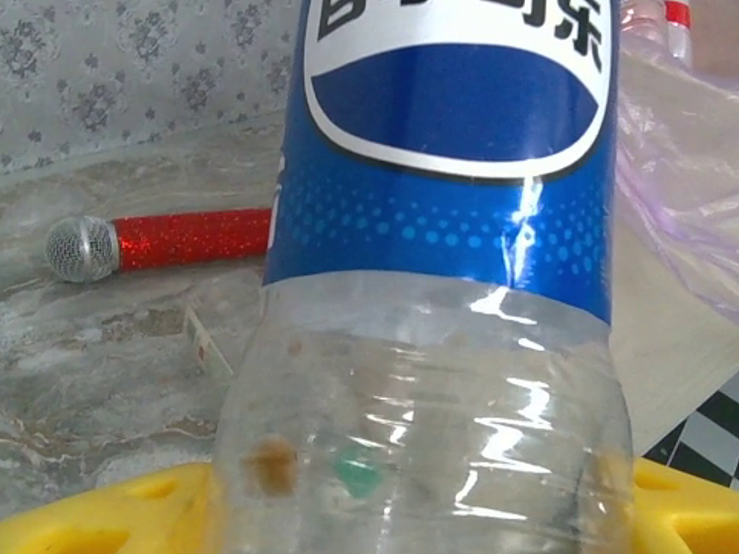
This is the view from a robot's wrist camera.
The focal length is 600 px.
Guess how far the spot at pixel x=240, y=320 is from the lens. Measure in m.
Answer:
0.467 m
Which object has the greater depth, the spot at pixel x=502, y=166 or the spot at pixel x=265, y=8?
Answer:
the spot at pixel x=265, y=8
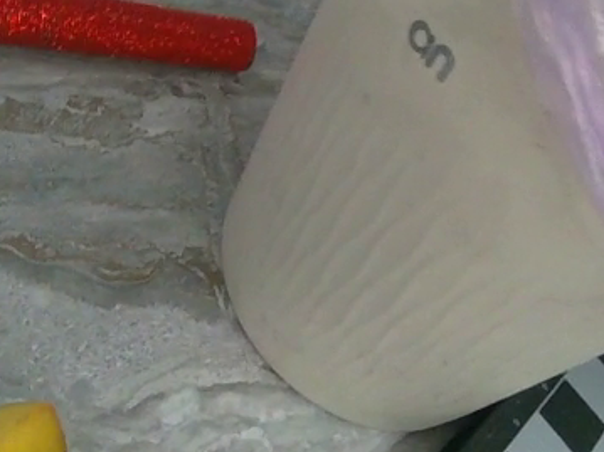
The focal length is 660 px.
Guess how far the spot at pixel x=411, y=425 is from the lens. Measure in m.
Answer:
0.388 m
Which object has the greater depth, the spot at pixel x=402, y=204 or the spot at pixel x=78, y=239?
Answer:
the spot at pixel x=78, y=239
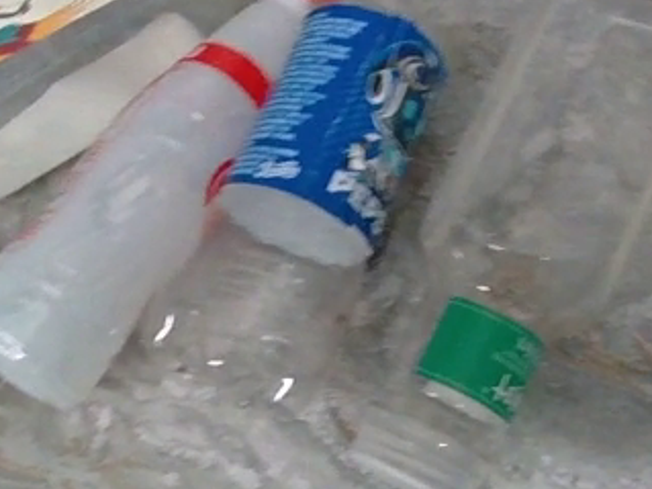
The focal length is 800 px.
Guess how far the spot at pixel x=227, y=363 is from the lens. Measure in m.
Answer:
0.288 m
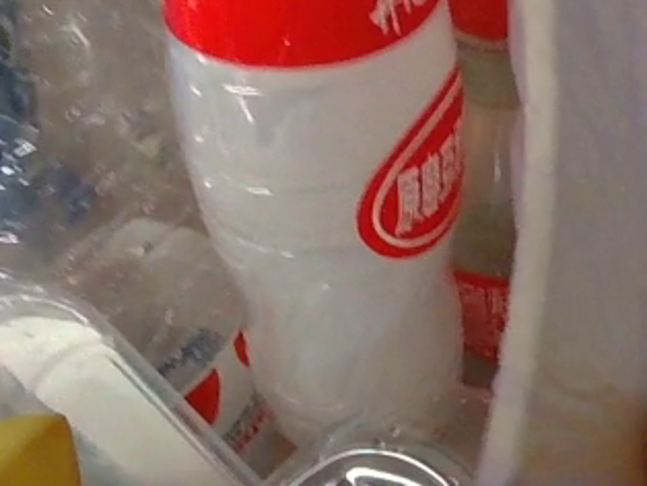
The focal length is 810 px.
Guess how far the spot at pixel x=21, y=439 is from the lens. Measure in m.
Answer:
0.096 m
